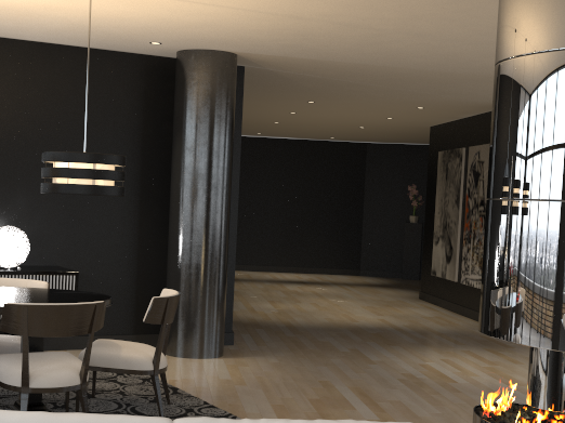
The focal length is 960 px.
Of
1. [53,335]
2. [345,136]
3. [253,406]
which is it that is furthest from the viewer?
[345,136]

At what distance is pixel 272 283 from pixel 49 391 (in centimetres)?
1146

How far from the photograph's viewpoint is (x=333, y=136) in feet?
60.7

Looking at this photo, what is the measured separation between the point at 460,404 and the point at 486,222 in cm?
316

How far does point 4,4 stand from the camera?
675cm

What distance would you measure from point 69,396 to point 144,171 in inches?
114

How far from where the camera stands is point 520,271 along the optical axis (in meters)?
3.97

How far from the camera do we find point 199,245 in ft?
27.7

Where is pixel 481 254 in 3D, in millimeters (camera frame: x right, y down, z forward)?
(2562, 567, 12525)

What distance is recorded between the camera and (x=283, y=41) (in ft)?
25.8

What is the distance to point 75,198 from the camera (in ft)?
28.0

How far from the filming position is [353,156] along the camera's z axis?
64.6 feet

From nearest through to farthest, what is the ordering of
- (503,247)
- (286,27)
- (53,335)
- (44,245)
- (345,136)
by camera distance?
(503,247) < (53,335) < (286,27) < (44,245) < (345,136)

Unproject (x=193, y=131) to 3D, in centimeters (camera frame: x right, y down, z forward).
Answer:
(-79, -70, 843)

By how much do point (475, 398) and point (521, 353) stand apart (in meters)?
2.74

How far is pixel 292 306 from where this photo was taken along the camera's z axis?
13.2m

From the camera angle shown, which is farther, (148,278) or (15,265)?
(148,278)

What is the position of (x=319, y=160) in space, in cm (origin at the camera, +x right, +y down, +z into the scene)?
(75, -103, 1960)

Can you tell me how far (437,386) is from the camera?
776cm

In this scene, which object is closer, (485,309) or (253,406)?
(485,309)

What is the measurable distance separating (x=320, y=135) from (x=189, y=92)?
10.1 meters

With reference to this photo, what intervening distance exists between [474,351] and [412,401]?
2.97 m

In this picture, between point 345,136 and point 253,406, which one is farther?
point 345,136
